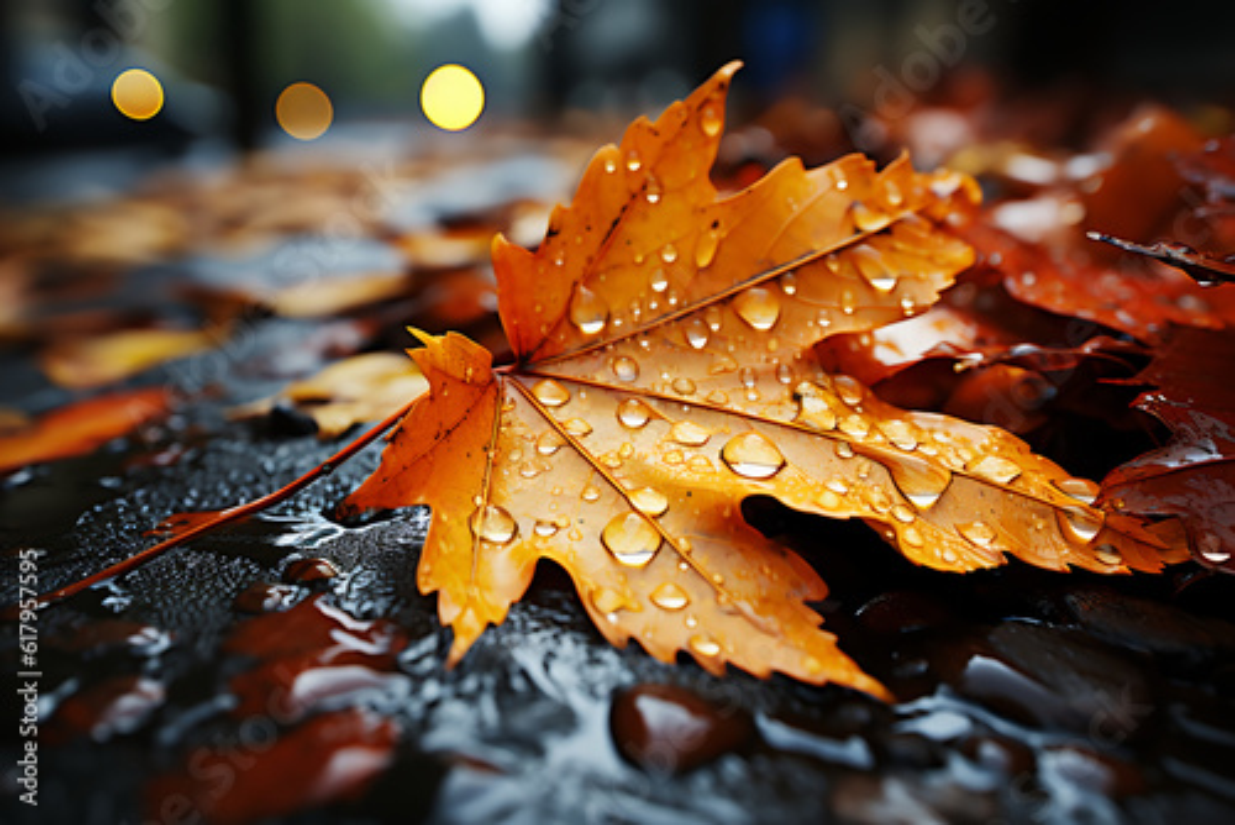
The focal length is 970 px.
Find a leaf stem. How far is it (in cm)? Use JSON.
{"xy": [233, 510], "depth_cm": 10.4}
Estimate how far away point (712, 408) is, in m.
0.097
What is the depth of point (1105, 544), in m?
0.086
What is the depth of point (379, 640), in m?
0.086
